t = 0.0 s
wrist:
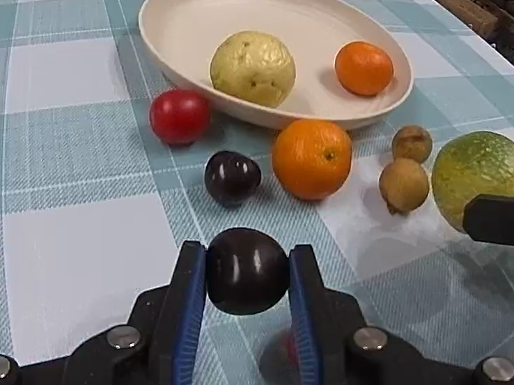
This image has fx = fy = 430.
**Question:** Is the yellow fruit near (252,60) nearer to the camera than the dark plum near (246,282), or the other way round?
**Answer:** The dark plum.

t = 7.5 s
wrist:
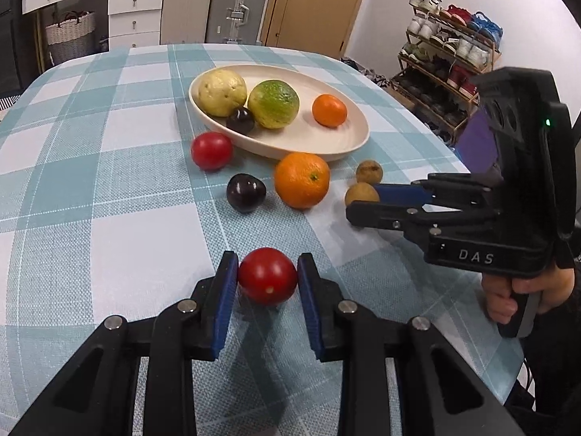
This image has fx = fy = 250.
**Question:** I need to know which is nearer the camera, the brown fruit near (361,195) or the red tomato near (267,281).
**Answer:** The red tomato.

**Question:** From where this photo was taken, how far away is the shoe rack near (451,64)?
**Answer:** 1.130 meters.

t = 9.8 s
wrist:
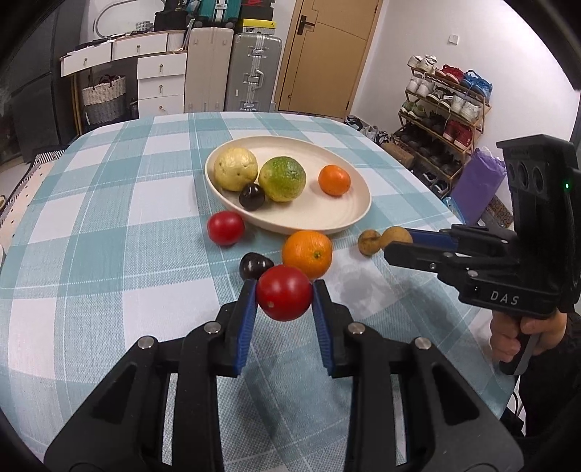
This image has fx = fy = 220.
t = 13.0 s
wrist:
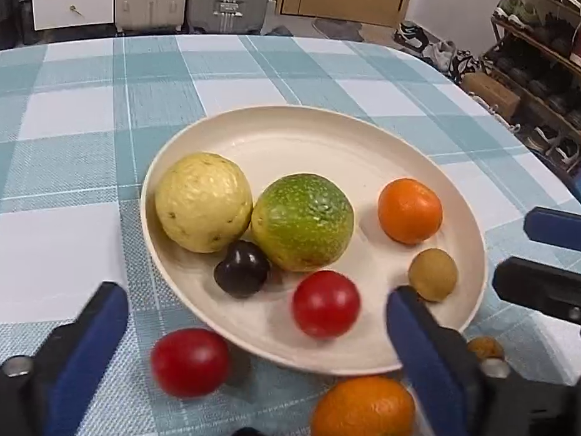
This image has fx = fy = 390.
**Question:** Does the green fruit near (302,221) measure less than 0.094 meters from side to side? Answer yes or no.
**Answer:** Yes.

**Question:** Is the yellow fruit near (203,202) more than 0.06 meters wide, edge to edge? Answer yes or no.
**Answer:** No.

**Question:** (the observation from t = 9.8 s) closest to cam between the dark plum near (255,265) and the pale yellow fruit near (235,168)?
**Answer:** The dark plum.

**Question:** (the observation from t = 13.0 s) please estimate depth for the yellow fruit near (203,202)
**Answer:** 0.165 meters.

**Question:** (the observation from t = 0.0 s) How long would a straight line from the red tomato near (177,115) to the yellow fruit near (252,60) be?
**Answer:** 0.048 meters.

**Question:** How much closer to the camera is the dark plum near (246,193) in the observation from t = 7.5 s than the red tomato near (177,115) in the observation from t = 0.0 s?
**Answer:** 0.055 meters.

